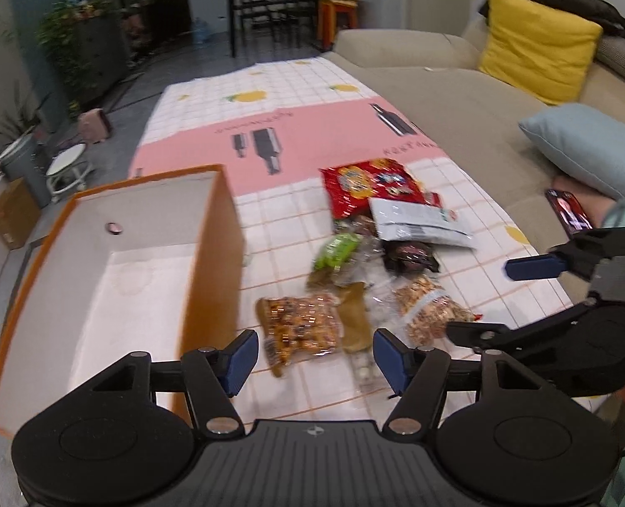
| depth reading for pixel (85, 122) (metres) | 1.49 |
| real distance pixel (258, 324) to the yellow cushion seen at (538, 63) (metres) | 1.11 |
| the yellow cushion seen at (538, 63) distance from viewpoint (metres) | 0.66 |
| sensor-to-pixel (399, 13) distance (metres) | 1.94 |
